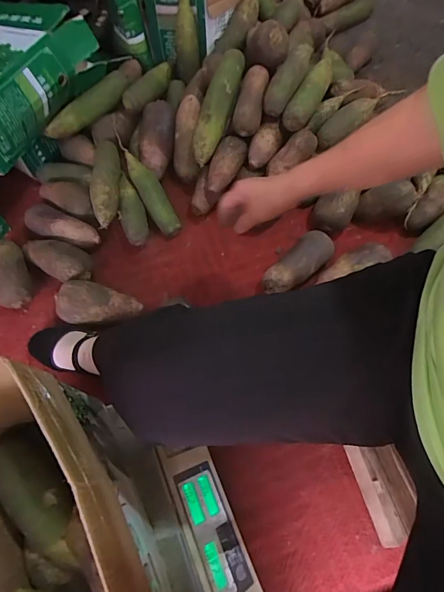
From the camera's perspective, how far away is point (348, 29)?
3.601ft

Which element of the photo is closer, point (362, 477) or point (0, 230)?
point (362, 477)

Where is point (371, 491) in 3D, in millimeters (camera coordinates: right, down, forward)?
(241, 315, 587)

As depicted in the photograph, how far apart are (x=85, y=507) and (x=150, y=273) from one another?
0.556 metres

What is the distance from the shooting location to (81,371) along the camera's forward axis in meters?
0.618

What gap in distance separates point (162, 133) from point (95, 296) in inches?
16.27

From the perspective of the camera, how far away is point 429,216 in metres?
0.761

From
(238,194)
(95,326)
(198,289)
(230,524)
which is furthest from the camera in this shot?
(198,289)

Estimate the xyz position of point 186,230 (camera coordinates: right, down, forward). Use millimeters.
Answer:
(-80, -148, 819)

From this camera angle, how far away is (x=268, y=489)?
607mm

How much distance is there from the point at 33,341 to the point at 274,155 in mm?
610

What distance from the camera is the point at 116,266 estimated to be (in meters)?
0.776

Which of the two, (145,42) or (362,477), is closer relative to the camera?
(362,477)

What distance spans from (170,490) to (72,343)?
0.302 metres

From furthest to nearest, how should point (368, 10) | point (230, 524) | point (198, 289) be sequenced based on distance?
1. point (368, 10)
2. point (198, 289)
3. point (230, 524)

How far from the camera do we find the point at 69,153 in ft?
2.816

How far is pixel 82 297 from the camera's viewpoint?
26.54 inches

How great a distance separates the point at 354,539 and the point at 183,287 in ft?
1.740

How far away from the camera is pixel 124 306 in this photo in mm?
696

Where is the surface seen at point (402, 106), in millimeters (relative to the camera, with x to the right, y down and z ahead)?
(188, -197, 379)

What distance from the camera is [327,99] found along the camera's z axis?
819 mm

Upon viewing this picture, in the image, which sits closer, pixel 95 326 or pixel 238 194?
pixel 238 194

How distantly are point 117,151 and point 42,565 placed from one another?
0.771 metres
